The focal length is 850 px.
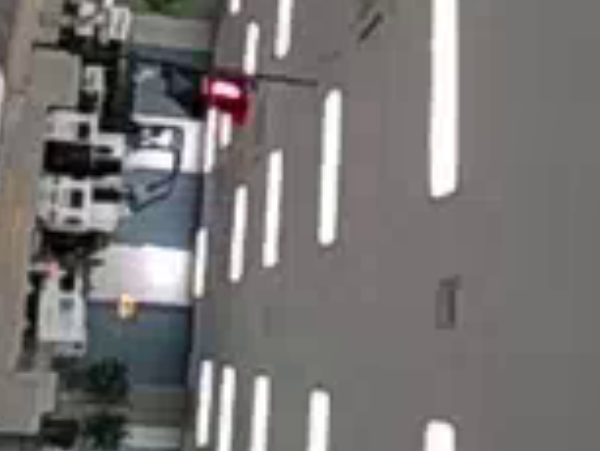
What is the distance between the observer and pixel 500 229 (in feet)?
12.959

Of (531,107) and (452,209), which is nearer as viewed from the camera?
(531,107)

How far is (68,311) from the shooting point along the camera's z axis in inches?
372.41

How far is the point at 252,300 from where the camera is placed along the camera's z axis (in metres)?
9.902

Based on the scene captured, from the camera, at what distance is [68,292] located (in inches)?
376.68

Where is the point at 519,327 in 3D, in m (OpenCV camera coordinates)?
(0.905, 0.416, 3.748)

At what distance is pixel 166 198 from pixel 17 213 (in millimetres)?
6280

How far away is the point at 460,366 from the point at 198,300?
9015 millimetres

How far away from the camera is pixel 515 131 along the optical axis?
151.86 inches

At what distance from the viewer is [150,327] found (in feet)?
42.081

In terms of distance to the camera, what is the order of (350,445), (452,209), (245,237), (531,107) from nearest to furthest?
(531,107) → (452,209) → (350,445) → (245,237)

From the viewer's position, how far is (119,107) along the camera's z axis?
9.984 m

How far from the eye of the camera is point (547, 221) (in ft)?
11.714

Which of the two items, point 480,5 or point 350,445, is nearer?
point 480,5

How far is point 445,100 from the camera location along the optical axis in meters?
4.675

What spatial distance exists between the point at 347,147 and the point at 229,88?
1680 millimetres

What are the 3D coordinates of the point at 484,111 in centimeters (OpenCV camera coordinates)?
(87.9, -56.0, 419.4)

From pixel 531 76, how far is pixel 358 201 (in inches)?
98.09

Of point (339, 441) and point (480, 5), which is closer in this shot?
point (480, 5)

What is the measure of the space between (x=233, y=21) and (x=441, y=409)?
8490 millimetres

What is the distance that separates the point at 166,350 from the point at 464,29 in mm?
9363

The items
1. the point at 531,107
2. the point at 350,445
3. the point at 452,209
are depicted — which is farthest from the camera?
the point at 350,445

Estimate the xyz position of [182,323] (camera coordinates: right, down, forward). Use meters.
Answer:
(-1.805, 1.456, 12.911)
